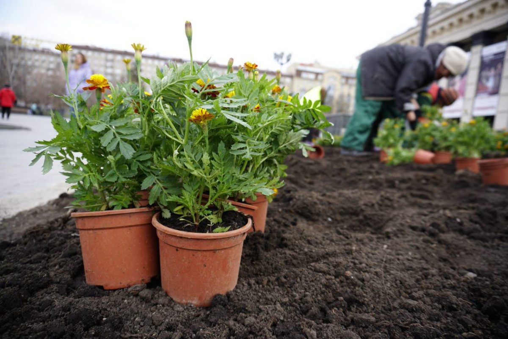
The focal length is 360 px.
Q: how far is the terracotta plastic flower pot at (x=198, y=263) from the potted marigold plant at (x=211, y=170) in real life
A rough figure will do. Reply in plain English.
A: Roughly 5 inches.
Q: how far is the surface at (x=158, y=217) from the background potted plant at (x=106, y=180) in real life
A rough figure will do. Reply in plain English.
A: Roughly 4 inches.
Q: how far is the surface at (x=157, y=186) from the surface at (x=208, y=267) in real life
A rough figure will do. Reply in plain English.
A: Roughly 5 inches.
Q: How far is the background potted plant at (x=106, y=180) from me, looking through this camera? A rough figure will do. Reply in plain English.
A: I'd say 19 inches.
